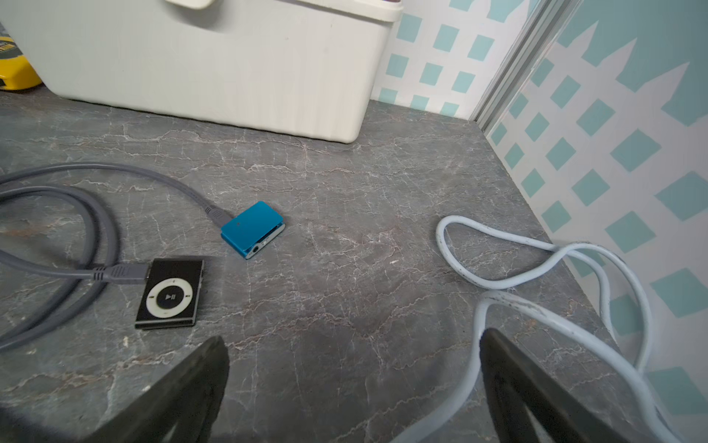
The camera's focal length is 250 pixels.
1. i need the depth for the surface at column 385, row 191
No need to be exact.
That's 27 centimetres.
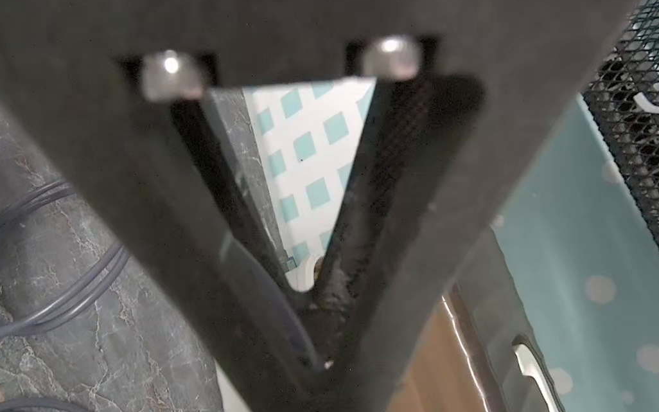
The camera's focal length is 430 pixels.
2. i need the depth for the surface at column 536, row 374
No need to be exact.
That's 34 centimetres.
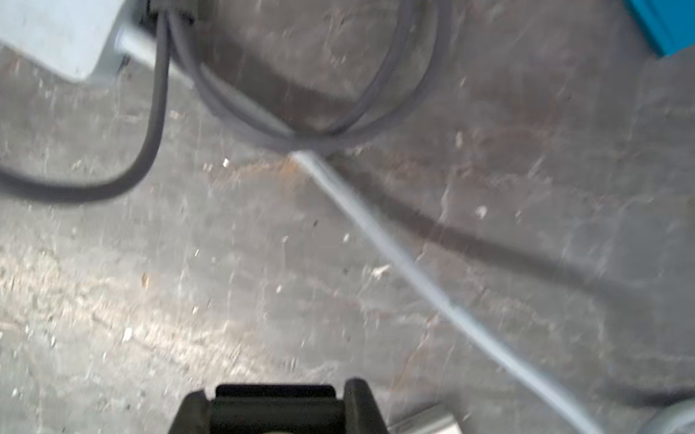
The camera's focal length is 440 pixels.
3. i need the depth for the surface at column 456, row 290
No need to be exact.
That's 20 centimetres.
